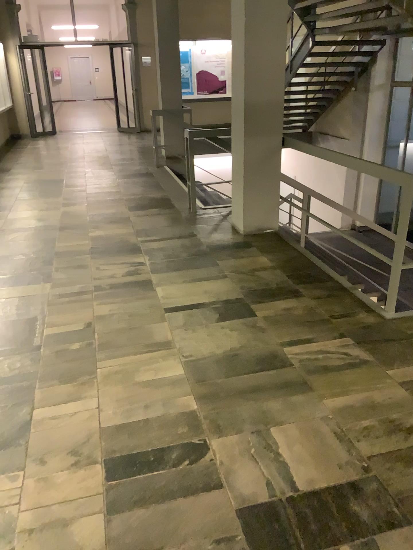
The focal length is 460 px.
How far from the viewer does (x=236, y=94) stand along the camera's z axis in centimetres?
401

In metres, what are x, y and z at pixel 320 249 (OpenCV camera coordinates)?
(0.94, -0.16, 3.77)

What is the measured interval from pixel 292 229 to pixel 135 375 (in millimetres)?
2384

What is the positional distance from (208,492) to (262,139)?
3218 mm

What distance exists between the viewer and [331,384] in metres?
2.30

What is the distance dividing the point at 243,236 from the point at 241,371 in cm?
217

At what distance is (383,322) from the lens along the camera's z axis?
285cm

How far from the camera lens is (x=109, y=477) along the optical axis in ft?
5.91

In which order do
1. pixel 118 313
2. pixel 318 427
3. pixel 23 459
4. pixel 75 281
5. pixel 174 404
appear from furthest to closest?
1. pixel 75 281
2. pixel 118 313
3. pixel 174 404
4. pixel 318 427
5. pixel 23 459

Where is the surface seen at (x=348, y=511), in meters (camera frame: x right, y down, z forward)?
(0.51, 0.86, 1.63)

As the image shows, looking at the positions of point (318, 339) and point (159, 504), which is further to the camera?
point (318, 339)

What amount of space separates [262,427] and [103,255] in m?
2.43

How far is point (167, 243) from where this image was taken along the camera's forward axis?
4.28m

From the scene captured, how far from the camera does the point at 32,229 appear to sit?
4.70m

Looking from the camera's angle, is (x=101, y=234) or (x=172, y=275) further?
(x=101, y=234)

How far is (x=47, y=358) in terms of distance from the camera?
258 cm

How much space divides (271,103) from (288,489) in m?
3.30

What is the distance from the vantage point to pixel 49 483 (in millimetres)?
1780

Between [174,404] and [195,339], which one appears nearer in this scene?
[174,404]

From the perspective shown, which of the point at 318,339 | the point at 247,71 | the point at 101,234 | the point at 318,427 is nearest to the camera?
the point at 318,427

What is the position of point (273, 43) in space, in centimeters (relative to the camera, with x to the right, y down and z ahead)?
(57, -192, 389)

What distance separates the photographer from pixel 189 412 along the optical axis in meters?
2.13

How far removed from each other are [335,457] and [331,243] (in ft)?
7.07
